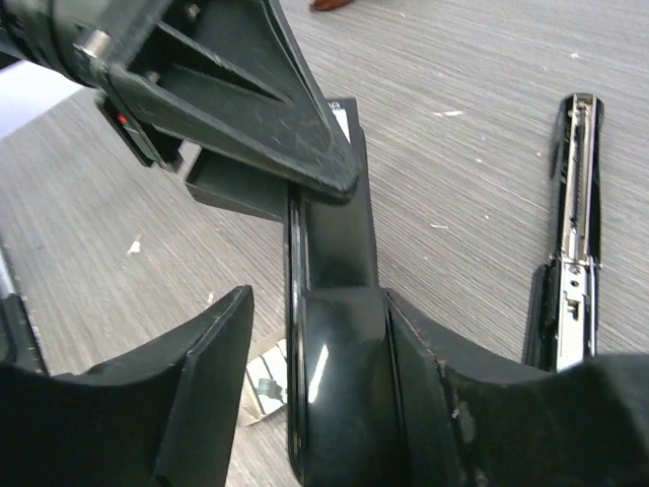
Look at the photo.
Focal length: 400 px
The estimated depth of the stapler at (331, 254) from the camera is 13cm.
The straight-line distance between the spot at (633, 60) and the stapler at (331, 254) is 36cm.
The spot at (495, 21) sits 40cm from the camera.
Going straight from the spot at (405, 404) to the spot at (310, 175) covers 7cm.
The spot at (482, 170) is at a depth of 30cm.
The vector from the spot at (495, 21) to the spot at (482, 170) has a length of 20cm.
